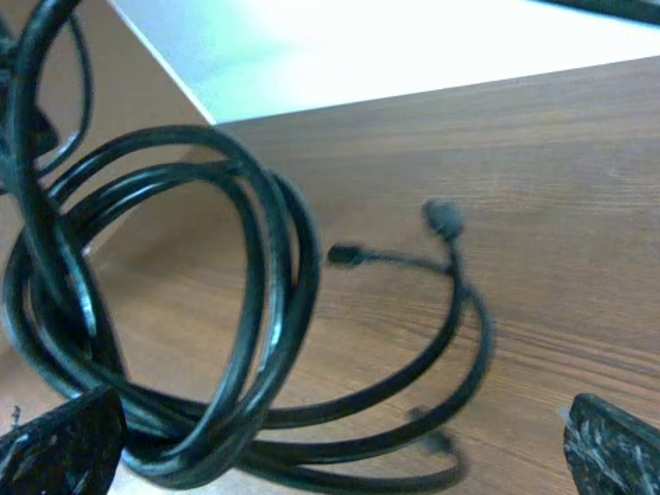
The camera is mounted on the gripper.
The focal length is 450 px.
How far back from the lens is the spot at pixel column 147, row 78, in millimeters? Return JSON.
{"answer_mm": 986}
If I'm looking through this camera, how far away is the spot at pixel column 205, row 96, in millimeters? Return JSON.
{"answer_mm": 1033}
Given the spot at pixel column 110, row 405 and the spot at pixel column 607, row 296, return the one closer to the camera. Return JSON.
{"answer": "spot at pixel column 110, row 405"}
